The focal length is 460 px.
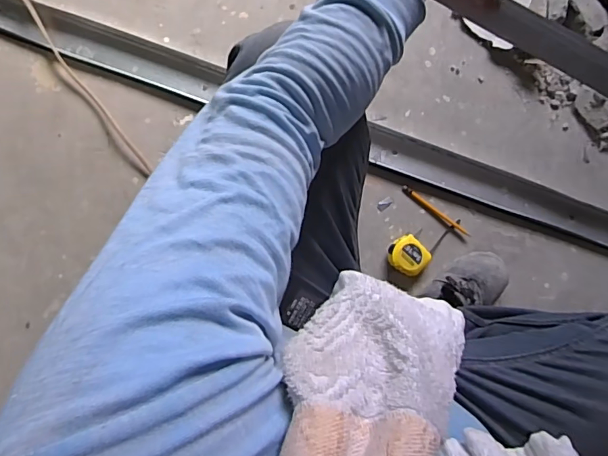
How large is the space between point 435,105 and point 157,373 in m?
0.841

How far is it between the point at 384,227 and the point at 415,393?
27.68 inches

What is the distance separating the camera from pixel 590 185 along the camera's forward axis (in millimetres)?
947

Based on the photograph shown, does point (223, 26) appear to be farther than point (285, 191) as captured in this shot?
Yes

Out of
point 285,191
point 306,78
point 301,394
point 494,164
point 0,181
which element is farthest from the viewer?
point 494,164

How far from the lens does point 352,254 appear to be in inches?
19.76

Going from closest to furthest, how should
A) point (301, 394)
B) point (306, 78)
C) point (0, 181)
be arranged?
point (301, 394) → point (306, 78) → point (0, 181)

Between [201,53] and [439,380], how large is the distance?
77.2 cm

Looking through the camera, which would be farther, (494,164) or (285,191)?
(494,164)

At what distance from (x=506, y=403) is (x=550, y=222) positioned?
22.74 inches

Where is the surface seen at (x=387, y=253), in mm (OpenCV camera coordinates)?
(160, 44, 895)

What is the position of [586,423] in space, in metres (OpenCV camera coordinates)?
(0.276, 0.188, 0.474)

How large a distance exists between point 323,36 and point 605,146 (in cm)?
84.6

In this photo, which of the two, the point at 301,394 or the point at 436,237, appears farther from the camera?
the point at 436,237

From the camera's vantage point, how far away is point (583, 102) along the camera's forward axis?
0.903m

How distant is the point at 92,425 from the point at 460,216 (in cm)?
84.5

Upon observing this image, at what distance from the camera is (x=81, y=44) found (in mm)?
817

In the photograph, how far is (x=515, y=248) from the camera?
0.942 metres

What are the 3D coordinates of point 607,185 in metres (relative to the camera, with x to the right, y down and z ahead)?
(0.633, -0.092, 0.952)

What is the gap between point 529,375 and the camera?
0.511 m

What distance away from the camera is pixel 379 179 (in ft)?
2.899

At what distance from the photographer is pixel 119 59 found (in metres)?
0.828

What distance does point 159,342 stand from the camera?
0.186 metres
